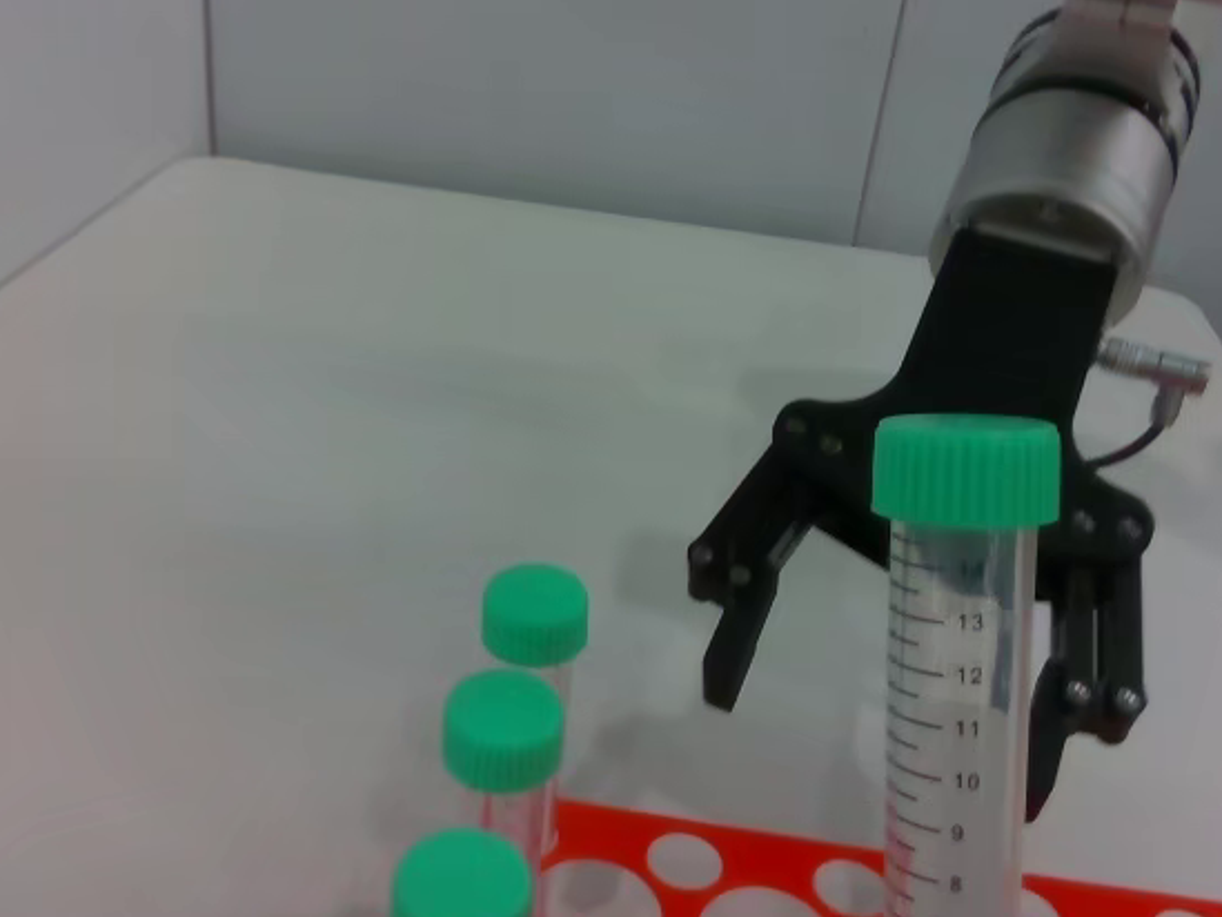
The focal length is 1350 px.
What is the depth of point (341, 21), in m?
0.74
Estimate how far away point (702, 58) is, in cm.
73.3
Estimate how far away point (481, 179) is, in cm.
78.2
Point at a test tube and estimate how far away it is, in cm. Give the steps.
Pixel: (461, 895)
Endpoints: (392, 905), (530, 905)
Apparent span = 530 - 392 = 138 px
Real span: about 2.0 cm
Depth = focal length * real span / apparent span = 1350 * 2.0 / 138 = 19.6 cm
